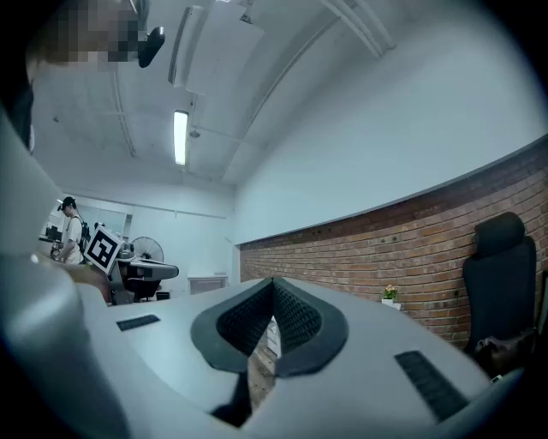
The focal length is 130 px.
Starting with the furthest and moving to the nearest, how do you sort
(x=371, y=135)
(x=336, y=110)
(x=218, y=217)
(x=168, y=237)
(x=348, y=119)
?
(x=218, y=217), (x=168, y=237), (x=336, y=110), (x=348, y=119), (x=371, y=135)

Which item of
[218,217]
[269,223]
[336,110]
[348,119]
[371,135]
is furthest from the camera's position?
[218,217]

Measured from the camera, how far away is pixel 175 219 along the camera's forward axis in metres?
2.600

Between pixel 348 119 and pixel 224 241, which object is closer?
pixel 348 119

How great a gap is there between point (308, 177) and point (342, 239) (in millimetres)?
684

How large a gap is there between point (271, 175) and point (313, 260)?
1.338m

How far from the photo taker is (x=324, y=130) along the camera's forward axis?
114.3cm

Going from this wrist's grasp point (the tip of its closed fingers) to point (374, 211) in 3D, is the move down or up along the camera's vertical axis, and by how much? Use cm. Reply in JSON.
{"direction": "up", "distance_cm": 8.9}

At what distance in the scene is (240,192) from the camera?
10.337 ft

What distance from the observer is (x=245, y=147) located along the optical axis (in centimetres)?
229.0

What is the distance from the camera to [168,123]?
5.356 ft

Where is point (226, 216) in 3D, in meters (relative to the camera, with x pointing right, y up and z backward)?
(-1.264, -0.011, -3.302)

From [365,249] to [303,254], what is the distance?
67.4 centimetres

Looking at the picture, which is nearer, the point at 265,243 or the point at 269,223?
the point at 269,223

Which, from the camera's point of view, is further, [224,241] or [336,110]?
[224,241]

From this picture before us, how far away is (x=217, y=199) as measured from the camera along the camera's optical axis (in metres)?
3.272

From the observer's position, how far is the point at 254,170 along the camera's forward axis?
2.525 metres

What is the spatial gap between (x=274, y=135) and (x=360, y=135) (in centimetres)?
156.8

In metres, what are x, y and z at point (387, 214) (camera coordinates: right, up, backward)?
(0.811, 0.009, -0.754)

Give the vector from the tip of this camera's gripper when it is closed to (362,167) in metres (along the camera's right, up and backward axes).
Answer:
(0.660, 0.411, -0.709)

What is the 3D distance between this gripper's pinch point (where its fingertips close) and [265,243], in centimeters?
208.0

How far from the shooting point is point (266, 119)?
175.0cm

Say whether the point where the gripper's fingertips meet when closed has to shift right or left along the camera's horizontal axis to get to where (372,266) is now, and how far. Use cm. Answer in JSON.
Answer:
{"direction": "right", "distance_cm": 73.4}

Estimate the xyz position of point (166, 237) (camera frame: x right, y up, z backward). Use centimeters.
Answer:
(-241.9, -49.2, -239.4)

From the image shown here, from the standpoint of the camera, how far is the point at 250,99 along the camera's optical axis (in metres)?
1.471

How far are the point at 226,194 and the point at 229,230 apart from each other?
39.41 inches

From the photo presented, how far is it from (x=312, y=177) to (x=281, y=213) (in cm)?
59.0
